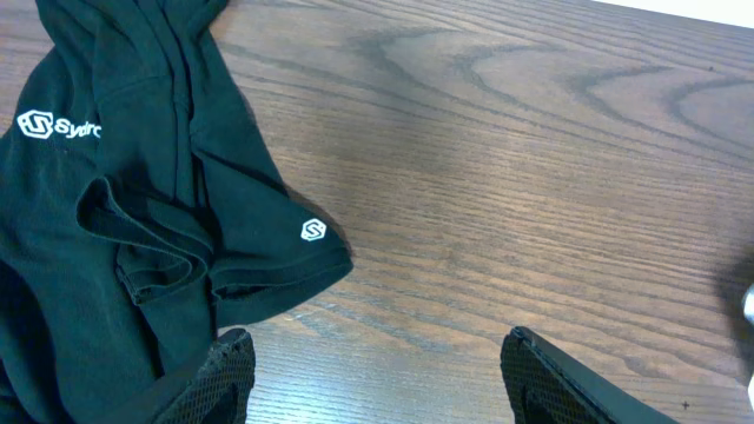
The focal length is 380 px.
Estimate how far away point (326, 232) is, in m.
0.287
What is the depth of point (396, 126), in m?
0.331
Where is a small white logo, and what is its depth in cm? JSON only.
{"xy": [38, 124], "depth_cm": 28.8}
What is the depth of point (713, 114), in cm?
36.2
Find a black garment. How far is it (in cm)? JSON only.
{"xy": [163, 247], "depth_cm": 25.2}
